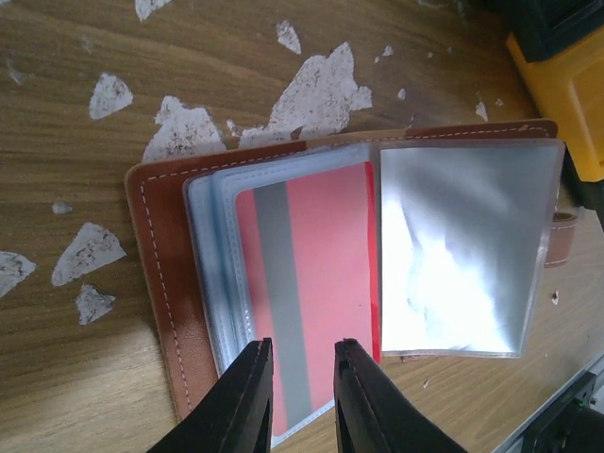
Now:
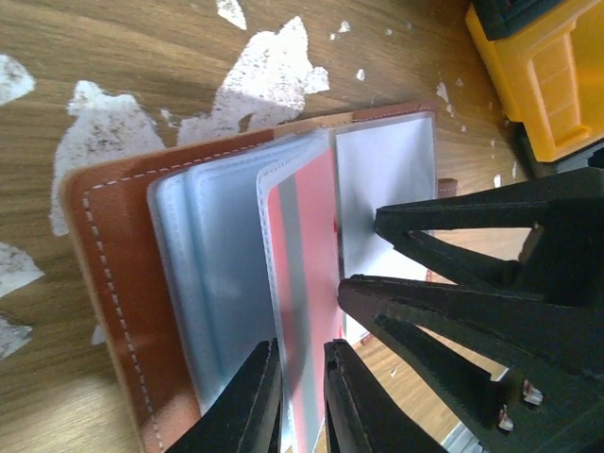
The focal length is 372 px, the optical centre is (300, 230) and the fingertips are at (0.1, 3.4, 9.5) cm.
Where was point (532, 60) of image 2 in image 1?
[572, 80]
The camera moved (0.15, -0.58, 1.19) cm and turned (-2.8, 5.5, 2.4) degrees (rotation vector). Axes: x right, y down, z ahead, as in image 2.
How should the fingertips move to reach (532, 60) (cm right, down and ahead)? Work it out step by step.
In image 1: (572, 80)
Lens distortion: small
With the camera's turn undone = (572, 80) rotated by (2.8, -5.5, -2.4) degrees = (519, 58)
Shift in x = 519 - 532 = -13 px
Pixels from centre = 519 - 300 = 219 px
Depth = (focal length × move right - pixels from centre × move ahead) / shift = (372 × 0.15 - 219 × 1.19) / (-13) = (55.8 - 260.61) / (-13) = -204.81 / (-13) = 15.8 cm
Right of the camera ≈ 10.0 cm
Down from the camera ≈ -7.3 cm
From the fingertips = (right, down, depth) - fingertips = (10.0, -7.3, 15.8) - (0.1, 3.4, 9.5) = (9.9, -10.7, 6.3) cm
Between the fingers? no
